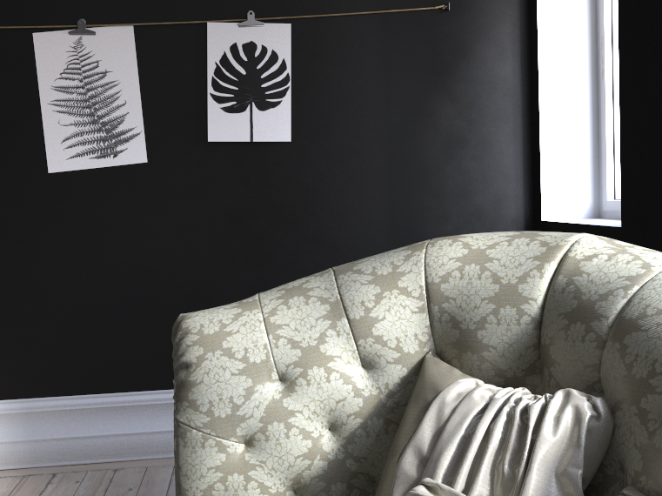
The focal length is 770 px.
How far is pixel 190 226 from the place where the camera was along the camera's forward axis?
3.75 m

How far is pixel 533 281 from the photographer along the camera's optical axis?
1845mm

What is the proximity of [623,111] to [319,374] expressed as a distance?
174 cm

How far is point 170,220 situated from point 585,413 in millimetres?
2588

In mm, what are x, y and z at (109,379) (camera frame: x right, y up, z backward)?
(-1078, -640, -3757)

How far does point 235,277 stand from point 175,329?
168cm

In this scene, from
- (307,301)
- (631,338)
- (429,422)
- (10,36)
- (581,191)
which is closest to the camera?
(631,338)

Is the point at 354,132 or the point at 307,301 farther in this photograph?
the point at 354,132

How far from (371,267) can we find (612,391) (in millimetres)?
731

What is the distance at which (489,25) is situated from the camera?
3.84 m

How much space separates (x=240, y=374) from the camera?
1.96 m

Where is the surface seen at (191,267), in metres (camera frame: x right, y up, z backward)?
(-0.68, -0.10, -3.76)

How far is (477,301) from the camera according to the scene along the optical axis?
1.90 meters

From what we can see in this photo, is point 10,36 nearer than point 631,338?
No

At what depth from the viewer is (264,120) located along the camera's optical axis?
147 inches

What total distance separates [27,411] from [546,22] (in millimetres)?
3148

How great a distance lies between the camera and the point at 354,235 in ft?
12.6

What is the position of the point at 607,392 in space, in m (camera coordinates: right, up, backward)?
(0.57, -0.30, -1.60)

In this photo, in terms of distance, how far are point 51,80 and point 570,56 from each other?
8.24 feet

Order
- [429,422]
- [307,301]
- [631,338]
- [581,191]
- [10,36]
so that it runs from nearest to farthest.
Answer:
[631,338], [429,422], [307,301], [10,36], [581,191]

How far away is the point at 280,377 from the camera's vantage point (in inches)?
78.0

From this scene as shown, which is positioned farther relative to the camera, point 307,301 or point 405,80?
point 405,80

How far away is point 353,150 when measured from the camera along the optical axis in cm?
381
